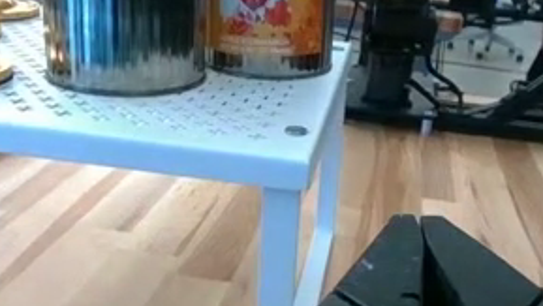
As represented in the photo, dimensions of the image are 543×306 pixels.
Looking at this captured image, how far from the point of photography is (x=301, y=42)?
0.343m

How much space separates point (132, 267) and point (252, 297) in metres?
0.093

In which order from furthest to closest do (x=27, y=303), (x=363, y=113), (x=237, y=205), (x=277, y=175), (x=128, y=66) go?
(x=363, y=113)
(x=237, y=205)
(x=27, y=303)
(x=128, y=66)
(x=277, y=175)

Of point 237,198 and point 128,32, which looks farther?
point 237,198

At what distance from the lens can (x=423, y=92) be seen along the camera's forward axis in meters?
0.782

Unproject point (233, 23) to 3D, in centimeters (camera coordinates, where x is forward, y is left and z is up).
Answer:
(33.6, 1.9, 7.0)

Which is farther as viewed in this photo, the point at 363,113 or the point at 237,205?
the point at 363,113

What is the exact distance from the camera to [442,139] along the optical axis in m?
0.755

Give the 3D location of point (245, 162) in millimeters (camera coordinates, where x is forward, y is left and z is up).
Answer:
(238, 9, -4)

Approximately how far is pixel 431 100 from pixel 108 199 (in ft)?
1.435

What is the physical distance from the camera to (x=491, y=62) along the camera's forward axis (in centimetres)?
323.3

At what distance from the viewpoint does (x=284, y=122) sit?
27.4 cm

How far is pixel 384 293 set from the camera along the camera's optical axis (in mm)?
74

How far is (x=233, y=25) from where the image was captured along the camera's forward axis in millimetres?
336

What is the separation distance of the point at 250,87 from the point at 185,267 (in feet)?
0.598

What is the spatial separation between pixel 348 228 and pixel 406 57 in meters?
0.307

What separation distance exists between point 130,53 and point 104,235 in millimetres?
241

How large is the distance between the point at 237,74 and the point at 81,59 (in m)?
0.086

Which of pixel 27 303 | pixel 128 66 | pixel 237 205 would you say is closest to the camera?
pixel 128 66

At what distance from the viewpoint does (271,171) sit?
0.237 metres

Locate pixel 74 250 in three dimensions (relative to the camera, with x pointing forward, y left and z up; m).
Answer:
(0.472, 0.142, -0.072)

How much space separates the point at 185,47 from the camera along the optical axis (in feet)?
1.010

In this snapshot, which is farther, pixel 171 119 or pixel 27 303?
pixel 27 303
